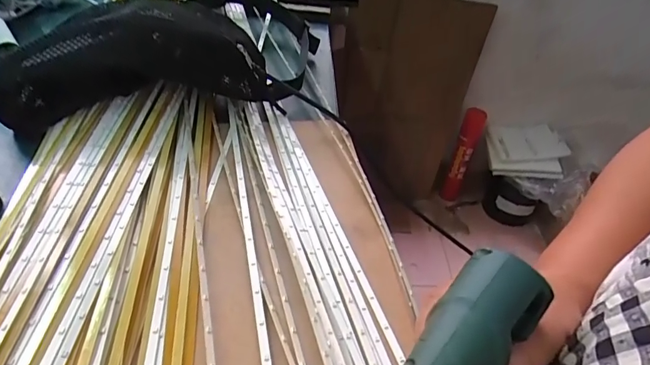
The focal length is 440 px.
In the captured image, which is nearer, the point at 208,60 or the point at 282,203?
the point at 282,203

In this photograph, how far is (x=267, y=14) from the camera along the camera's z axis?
60.2 cm

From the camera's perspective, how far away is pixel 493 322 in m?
0.204

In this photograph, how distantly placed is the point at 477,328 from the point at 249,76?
13.31 inches

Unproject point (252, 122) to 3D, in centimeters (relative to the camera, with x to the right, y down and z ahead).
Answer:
(-7.8, -6.4, 47.0)

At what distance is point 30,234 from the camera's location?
0.320 m

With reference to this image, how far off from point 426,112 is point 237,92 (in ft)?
2.326

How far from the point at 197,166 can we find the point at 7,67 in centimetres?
19.5

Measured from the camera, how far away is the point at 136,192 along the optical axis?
1.192ft

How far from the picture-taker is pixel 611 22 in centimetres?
102.8

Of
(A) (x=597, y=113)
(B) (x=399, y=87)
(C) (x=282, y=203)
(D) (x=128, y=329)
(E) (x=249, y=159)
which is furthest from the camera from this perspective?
(A) (x=597, y=113)

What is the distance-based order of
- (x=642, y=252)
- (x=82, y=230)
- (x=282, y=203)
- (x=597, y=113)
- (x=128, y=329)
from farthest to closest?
(x=597, y=113)
(x=282, y=203)
(x=82, y=230)
(x=128, y=329)
(x=642, y=252)

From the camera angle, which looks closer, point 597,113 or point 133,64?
point 133,64

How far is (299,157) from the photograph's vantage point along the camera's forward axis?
43.5 centimetres

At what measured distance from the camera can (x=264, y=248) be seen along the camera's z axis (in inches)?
13.92

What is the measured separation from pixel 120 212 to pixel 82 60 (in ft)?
0.545

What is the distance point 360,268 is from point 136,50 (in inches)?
11.61

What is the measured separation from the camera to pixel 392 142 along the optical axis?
1.168m

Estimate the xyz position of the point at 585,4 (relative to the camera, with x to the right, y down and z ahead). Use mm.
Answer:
(572, -390, 959)

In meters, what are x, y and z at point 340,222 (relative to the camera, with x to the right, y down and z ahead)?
(0.014, 0.035, 0.388)

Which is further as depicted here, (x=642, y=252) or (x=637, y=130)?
(x=637, y=130)

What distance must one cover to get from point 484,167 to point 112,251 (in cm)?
111.6

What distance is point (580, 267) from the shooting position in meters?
0.294
